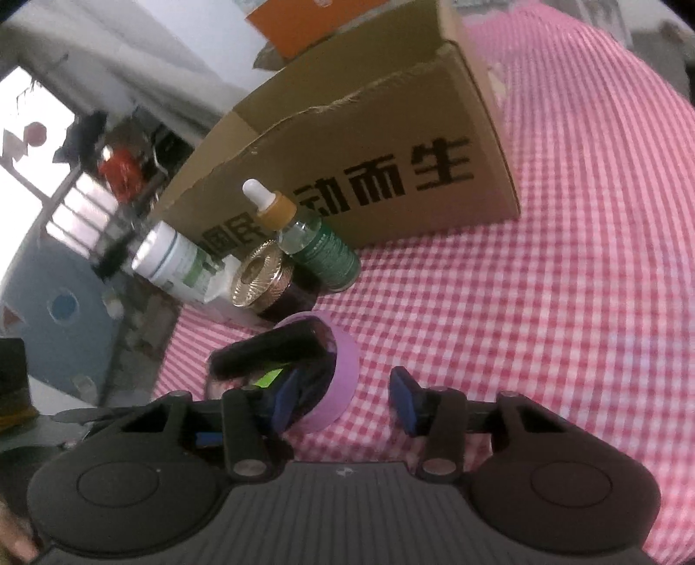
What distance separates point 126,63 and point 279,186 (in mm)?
1223

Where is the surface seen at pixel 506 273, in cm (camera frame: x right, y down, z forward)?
(8.6, -1.2, 15.8)

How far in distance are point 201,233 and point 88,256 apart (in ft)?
6.892

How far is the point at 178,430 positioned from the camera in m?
0.065

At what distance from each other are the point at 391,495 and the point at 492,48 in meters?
0.449

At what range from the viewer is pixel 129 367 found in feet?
5.547

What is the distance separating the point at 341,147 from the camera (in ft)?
0.506

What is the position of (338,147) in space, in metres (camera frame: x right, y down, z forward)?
(-0.004, -0.076, 0.155)

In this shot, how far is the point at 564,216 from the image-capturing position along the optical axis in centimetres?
14.9

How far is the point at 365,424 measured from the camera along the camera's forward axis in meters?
0.164

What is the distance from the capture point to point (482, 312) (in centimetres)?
15.7

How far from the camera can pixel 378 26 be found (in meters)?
0.237

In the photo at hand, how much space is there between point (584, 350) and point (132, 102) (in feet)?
8.567

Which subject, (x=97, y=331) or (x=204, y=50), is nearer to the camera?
(x=204, y=50)

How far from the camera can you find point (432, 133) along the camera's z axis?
0.439 ft

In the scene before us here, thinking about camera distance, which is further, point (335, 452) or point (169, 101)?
point (169, 101)

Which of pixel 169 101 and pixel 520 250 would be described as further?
pixel 169 101

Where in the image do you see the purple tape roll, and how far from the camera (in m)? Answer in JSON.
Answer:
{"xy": [335, 383], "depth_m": 0.168}
